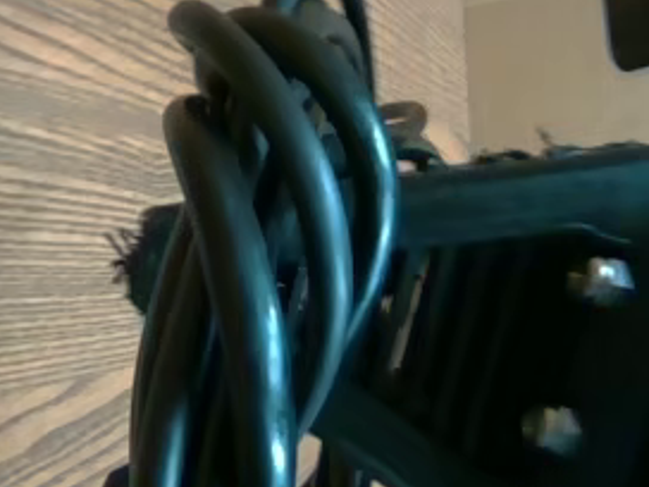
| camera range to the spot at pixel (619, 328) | 0.109 m |
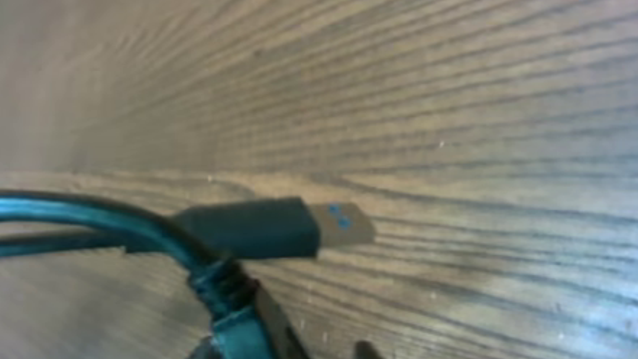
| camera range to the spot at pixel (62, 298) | 0.331 m |
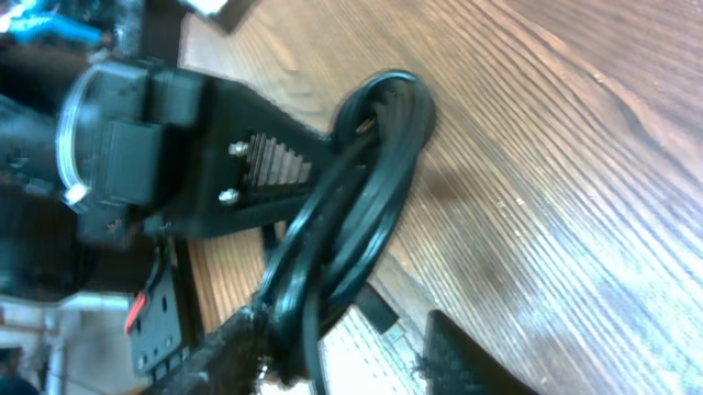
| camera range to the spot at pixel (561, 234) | 0.200 m |
